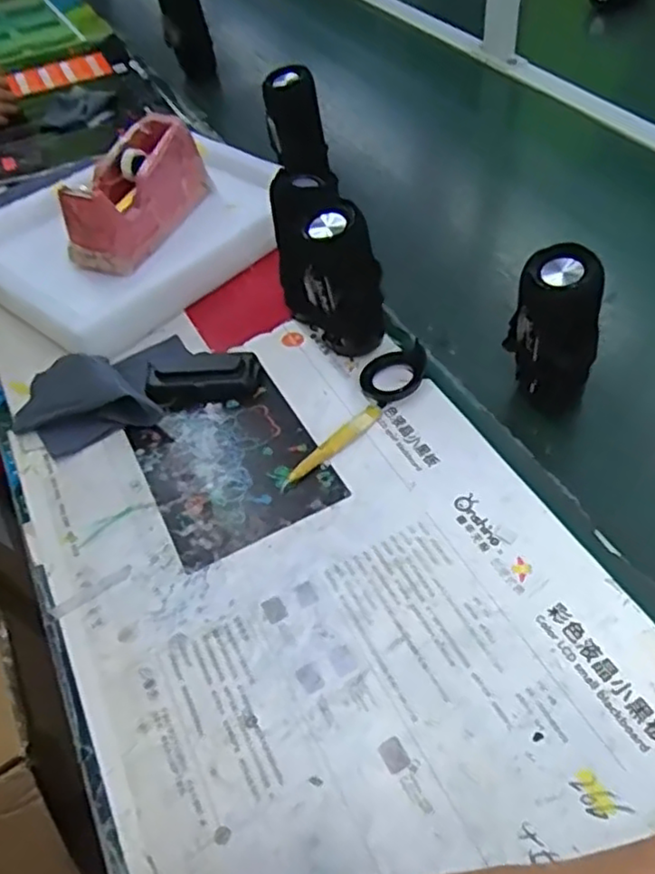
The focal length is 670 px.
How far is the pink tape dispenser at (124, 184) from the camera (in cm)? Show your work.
Endpoints: (68, 253), (196, 143)
Physical span ≈ 19.8 cm
Span in the image = sqrt((196 - 68)^2 + (253 - 143)^2) = 169 px
Depth = focal length * physical span / span in the image = 670 * 19.8 / 169 = 78.5 cm
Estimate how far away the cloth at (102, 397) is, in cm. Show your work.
Endpoints: (14, 416), (191, 353)
Physical span ≈ 17.9 cm
Span in the image = sqrt((191 - 14)^2 + (416 - 353)^2) = 188 px
Depth = focal length * physical span / span in the image = 670 * 17.9 / 188 = 63.8 cm
